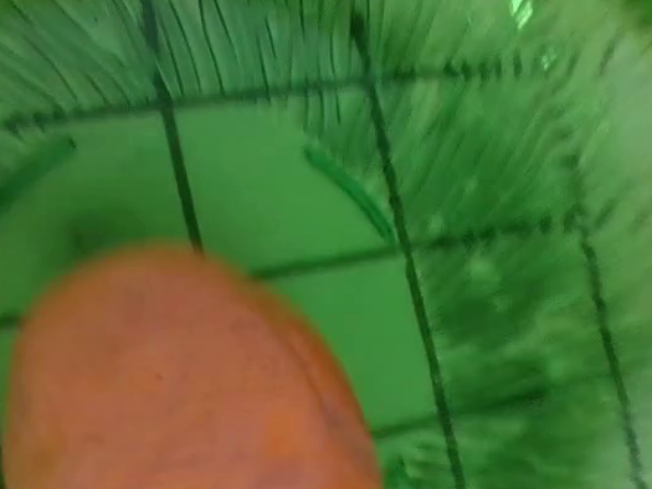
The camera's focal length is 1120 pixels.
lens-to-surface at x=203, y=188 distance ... 24.3 cm.
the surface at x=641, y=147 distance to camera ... 25.7 cm.
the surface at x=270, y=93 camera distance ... 25.3 cm.
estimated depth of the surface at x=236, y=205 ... 24.5 cm.
